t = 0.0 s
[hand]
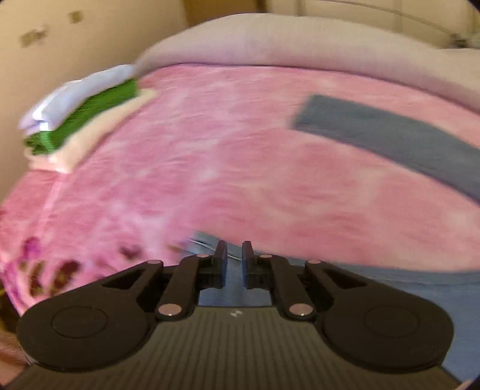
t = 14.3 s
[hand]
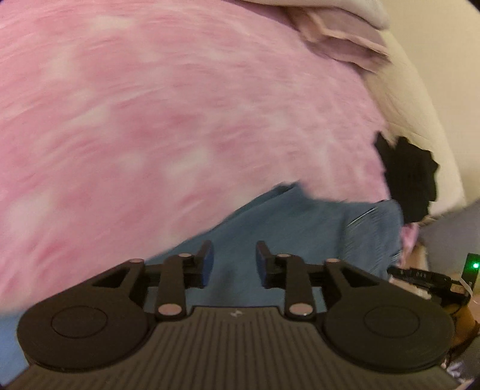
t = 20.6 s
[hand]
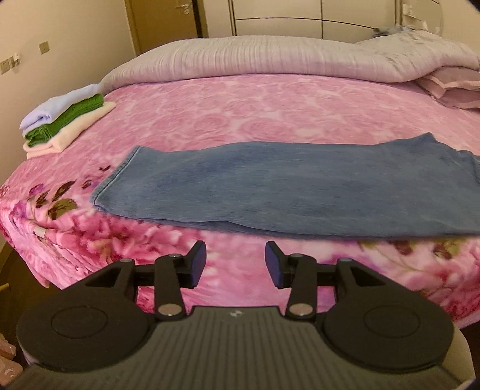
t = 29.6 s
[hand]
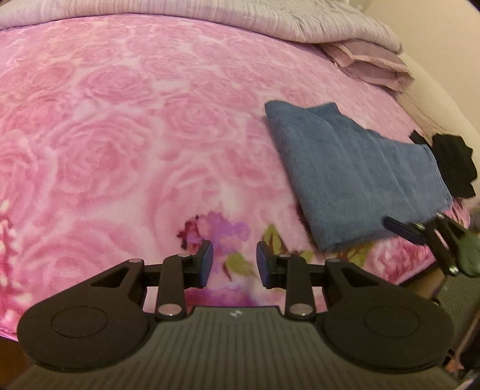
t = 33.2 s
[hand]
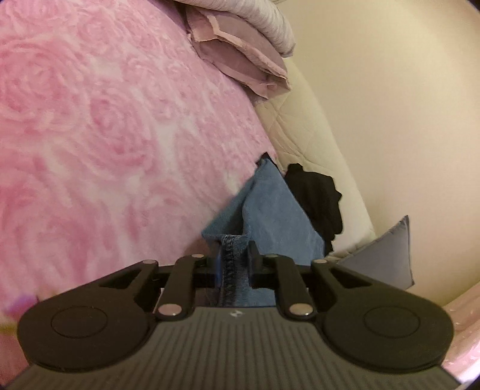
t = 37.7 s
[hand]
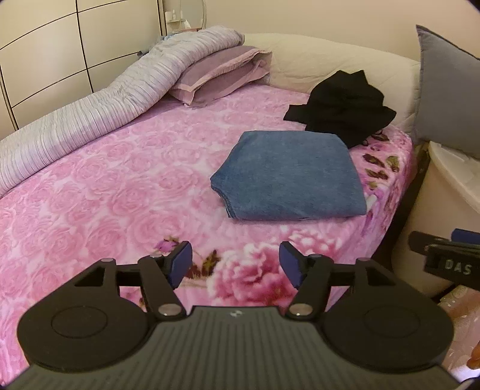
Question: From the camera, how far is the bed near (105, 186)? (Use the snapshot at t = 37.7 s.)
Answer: Its depth is about 50.0 cm.

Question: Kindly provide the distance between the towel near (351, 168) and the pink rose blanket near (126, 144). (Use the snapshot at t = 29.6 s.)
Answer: That's roughly 30.0 cm.

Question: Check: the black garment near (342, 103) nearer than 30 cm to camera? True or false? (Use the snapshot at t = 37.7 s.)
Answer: false

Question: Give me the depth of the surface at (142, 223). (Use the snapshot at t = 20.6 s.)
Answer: It's 29.2 cm away.

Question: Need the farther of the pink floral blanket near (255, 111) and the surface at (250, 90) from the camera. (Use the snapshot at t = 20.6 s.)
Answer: Looks like the surface at (250, 90).

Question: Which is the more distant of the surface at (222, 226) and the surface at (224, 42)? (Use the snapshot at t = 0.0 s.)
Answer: The more distant is the surface at (224, 42).

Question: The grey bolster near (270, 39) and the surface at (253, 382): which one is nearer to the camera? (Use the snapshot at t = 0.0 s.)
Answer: It's the surface at (253, 382).

